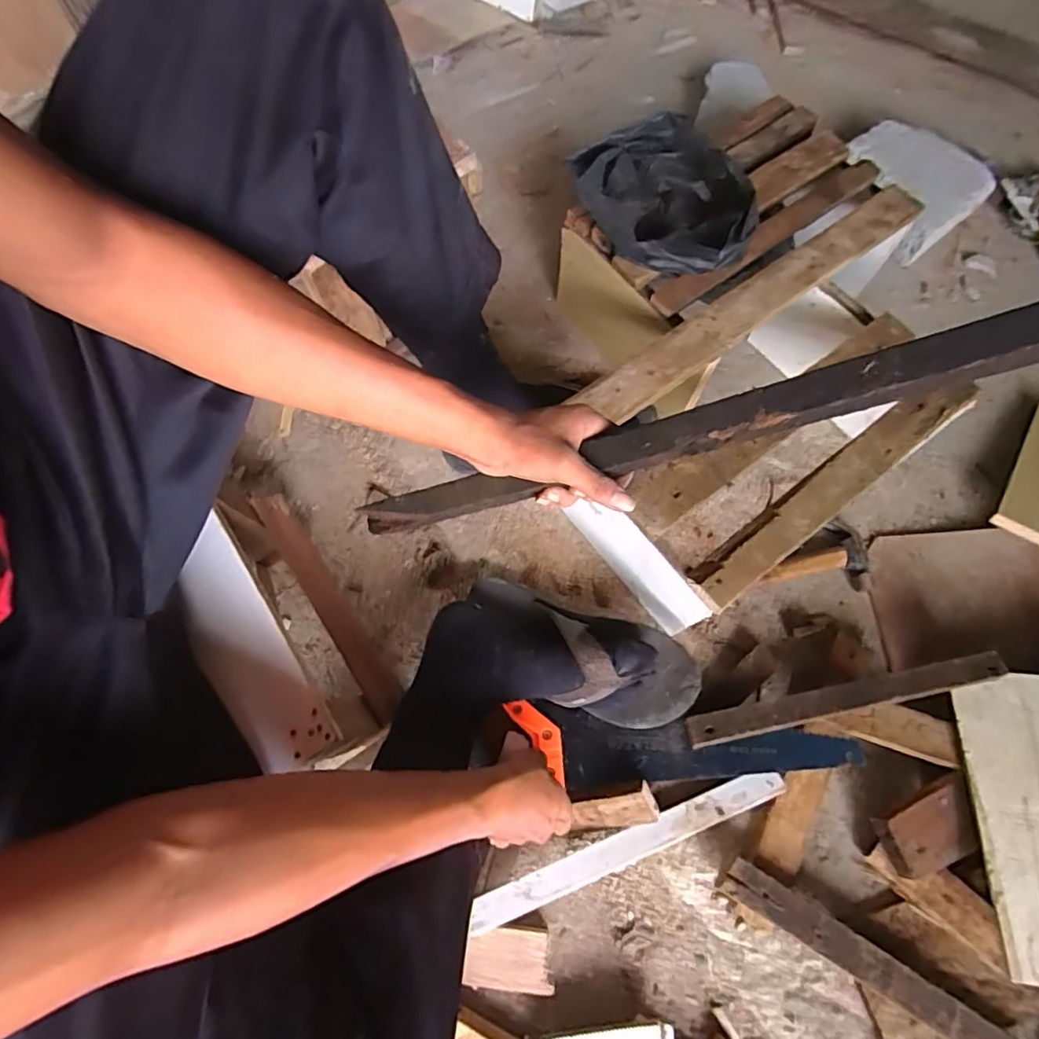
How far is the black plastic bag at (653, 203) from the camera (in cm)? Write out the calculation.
Endpoints: (625, 127), (719, 269)
Real size: about 18.6 cm
Size in the image = sqrt((719 - 625)^2 + (269 - 127)^2) = 170 px
Focal length: about 590 px
Distance = focal length * real size / size in the image = 590 * 18.6 / 170 = 64.6 cm
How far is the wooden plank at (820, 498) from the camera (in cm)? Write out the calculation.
Endpoints: (706, 596), (962, 386)
Real size: about 32.3 cm
Size in the image = sqrt((962 - 706)^2 + (596 - 386)^2) = 331 px
Distance = focal length * real size / size in the image = 590 * 32.3 / 331 = 57.6 cm
